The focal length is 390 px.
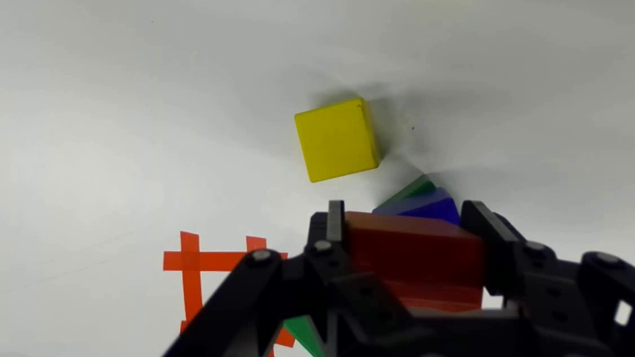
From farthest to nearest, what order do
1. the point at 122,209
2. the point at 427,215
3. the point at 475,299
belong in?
1. the point at 122,209
2. the point at 427,215
3. the point at 475,299

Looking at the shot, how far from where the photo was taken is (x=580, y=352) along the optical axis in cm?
7.2

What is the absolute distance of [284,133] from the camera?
32.1 cm

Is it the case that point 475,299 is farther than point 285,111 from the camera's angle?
No

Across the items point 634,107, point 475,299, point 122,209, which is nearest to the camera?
point 475,299

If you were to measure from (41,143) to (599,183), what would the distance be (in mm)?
478

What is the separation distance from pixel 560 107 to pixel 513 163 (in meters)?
0.050

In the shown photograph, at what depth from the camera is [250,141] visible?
329 mm

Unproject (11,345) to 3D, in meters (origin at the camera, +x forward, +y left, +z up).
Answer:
(0.410, 0.316, -0.173)

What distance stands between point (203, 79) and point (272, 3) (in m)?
0.086

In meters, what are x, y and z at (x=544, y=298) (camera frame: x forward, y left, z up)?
(0.090, -0.054, -0.029)

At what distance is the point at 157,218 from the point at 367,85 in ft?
0.726

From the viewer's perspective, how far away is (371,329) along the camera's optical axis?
8.1cm

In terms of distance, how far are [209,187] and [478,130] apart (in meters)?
0.227

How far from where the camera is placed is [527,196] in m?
0.286

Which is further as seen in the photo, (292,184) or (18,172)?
(18,172)

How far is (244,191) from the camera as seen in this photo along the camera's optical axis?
0.335 m

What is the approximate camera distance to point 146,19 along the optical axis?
0.336m

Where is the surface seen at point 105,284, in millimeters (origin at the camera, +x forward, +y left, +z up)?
(376, 202, -101)

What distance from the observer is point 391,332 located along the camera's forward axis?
0.080 m

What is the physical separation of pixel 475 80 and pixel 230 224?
23.2cm

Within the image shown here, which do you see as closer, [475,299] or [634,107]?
[475,299]

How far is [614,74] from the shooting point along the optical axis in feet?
0.869
